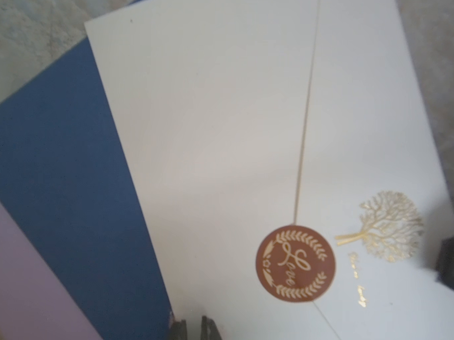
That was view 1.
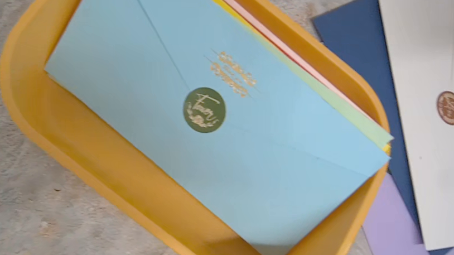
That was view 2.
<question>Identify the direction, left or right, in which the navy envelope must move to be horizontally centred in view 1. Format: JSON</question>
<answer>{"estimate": "right"}</answer>
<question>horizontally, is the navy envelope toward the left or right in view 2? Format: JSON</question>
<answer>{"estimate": "right"}</answer>
